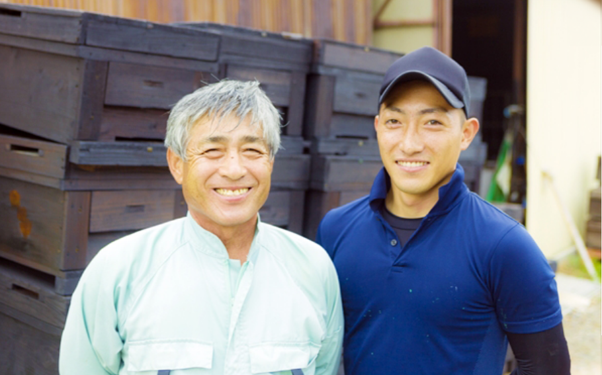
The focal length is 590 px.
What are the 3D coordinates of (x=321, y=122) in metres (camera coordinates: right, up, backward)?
(0.14, 0.44, -3.98)

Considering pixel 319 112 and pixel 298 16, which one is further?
pixel 298 16

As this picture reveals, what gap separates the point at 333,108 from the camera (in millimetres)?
4027

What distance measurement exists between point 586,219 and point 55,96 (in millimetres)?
9346

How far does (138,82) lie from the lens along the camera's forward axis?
310 cm

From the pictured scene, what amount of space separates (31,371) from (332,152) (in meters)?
2.24

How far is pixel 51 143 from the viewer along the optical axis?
9.67 ft

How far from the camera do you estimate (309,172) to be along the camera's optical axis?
400 cm

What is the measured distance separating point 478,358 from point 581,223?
30.1ft

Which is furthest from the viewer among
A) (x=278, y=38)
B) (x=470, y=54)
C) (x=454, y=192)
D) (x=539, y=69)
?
(x=470, y=54)

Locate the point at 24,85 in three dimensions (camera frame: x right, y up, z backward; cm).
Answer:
(-148, 54, -315)

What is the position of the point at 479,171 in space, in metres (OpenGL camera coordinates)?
(1.52, 0.14, -5.02)

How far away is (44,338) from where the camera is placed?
3.01 metres

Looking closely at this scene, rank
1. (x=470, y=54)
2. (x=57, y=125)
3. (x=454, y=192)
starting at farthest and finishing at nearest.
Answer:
(x=470, y=54) > (x=57, y=125) > (x=454, y=192)

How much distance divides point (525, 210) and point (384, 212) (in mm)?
6317

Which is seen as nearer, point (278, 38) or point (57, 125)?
point (57, 125)

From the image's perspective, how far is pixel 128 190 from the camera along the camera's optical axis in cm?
314

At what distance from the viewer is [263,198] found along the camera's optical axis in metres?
1.95

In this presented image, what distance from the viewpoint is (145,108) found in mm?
3193

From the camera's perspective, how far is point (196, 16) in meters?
5.02

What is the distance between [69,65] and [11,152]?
2.02 feet

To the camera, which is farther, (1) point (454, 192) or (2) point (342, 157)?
(2) point (342, 157)

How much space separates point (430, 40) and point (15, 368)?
576 cm
